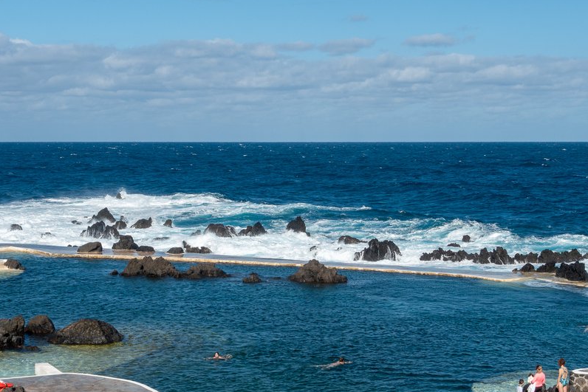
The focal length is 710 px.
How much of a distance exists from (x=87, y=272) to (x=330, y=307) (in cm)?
2165

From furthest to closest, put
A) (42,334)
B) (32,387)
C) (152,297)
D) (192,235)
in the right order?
(192,235), (152,297), (42,334), (32,387)

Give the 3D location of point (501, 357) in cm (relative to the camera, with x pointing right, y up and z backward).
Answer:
(1004, -782, -3395)

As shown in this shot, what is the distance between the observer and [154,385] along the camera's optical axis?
3013 centimetres

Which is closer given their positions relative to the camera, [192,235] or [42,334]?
[42,334]

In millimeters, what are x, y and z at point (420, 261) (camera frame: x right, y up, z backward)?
(11161, -5797, -62276)

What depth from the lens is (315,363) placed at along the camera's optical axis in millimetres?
33322

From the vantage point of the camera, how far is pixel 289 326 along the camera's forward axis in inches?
1570

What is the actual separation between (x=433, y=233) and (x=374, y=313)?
3400cm

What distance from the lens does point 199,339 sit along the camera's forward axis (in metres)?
37.3

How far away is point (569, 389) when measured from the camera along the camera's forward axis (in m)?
27.8

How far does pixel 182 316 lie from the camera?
139ft

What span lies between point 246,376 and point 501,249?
35904 millimetres

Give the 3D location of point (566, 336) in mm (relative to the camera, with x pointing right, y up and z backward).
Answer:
(14612, -7514, -37582)

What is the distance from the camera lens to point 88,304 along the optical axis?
148ft

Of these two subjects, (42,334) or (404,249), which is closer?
(42,334)

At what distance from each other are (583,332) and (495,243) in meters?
31.5

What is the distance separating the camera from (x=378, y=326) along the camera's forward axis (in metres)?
39.9

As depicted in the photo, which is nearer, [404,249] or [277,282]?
[277,282]

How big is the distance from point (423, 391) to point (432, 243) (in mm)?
41783

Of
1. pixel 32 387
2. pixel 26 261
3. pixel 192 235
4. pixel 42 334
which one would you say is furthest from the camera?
pixel 192 235

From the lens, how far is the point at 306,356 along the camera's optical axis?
113 ft

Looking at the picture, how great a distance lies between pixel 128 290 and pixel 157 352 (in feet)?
51.8
